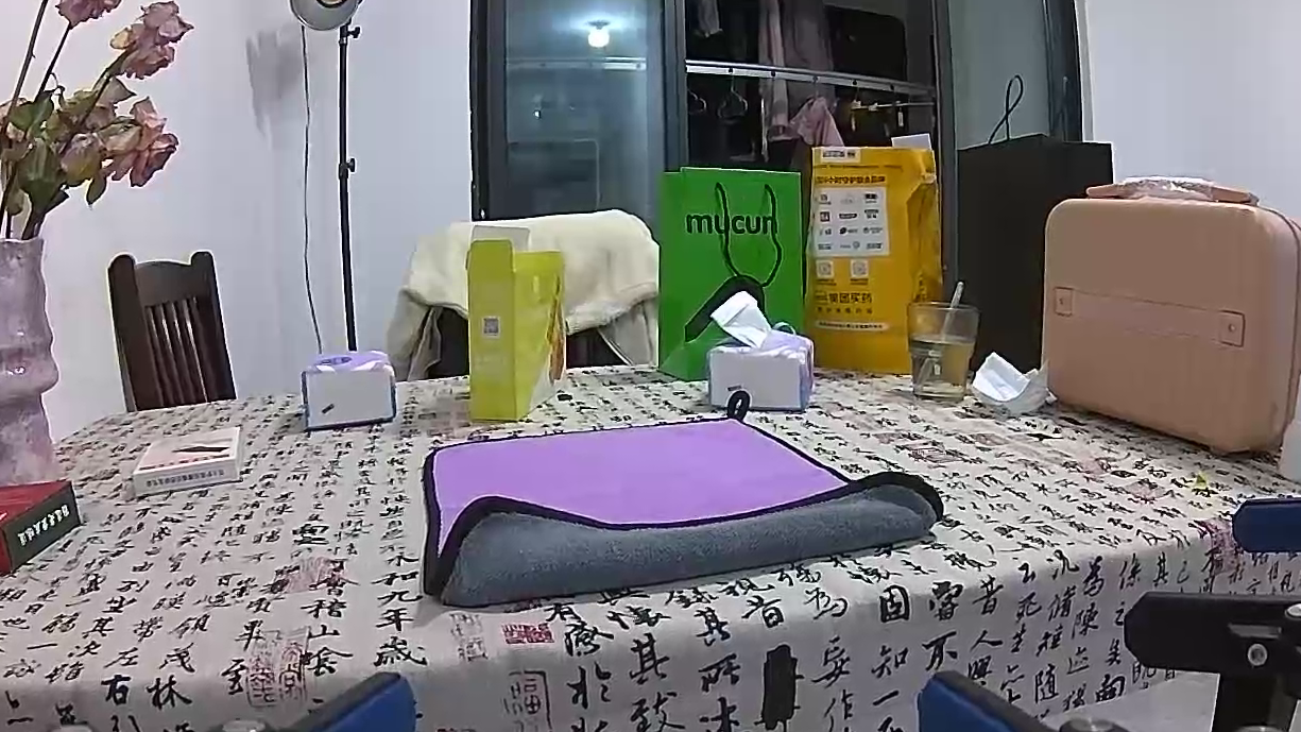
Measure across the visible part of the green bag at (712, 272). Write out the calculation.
True size ≈ 18.8 cm
Edge pixels: (661, 273), (804, 272)
Apparent size = sqrt((804 - 661)^2 + (273 - 272)^2) = 143 px
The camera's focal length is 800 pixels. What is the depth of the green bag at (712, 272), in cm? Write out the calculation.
Distance = focal length * true size / apparent size = 800 * 18.8 / 143 = 105.2 cm
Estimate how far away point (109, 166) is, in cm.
54.8
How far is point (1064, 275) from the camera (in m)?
0.775
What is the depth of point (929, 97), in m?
3.074
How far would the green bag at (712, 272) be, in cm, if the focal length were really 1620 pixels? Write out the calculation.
Distance = focal length * true size / apparent size = 1620 * 18.8 / 143 = 213.0 cm
